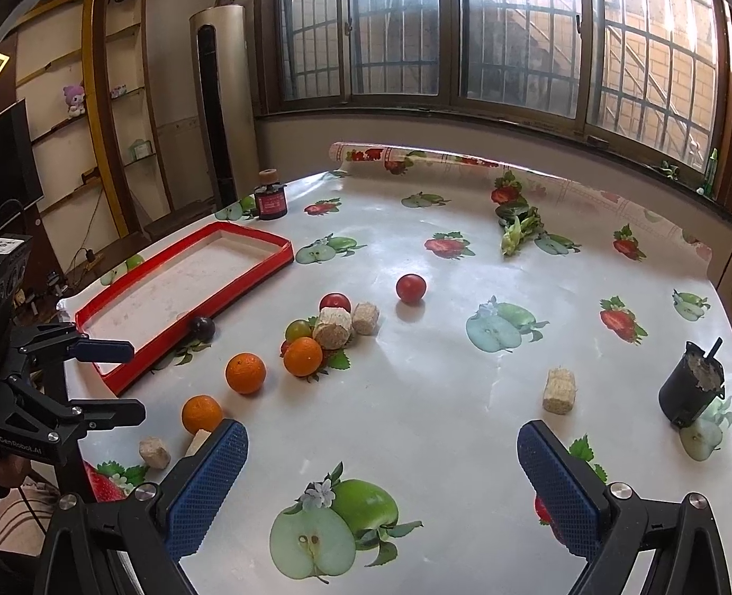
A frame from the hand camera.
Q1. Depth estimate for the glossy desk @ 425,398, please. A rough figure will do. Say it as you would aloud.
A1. twenty-six centimetres

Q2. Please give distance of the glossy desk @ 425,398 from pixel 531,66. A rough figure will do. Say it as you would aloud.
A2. one hundred fifty-seven centimetres

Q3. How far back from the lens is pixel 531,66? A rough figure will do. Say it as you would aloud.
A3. one hundred seven centimetres

